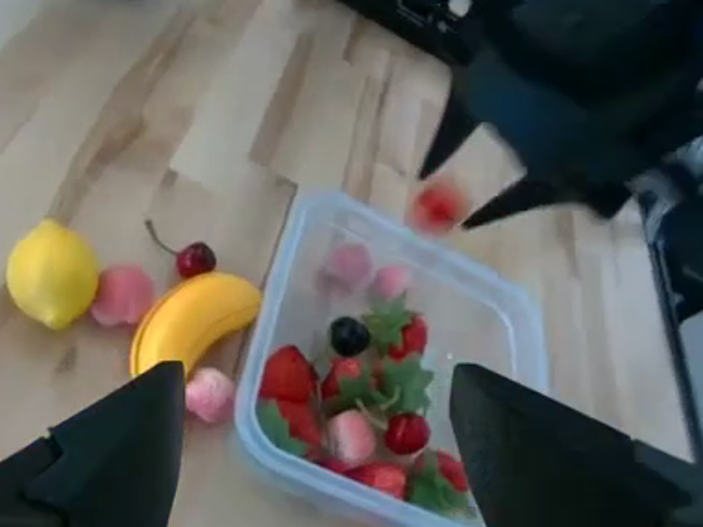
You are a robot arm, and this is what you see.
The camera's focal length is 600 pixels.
How far back from the lens is the spot at (58, 67)?
1: 38.6 cm
2: 18.0 cm
1
What's the z-distance of the spot at (393, 248) from the camera?
1: 36.5 cm
2: 55.2 cm
1
Next: depth of the spot at (100, 187) minus depth of the spot at (197, 496).
1: 12.3 cm
2: 7.0 cm
2
Checking: how far is the spot at (348, 52) from my camera right now?
1: 98.9 cm
2: 19.5 cm
3: 33.6 cm
4: 57.6 cm
4
Give me the range from the camera to the spot at (500, 198).
1: 20.4 cm
2: 29.2 cm
3: 60.1 cm
4: 41.9 cm
2
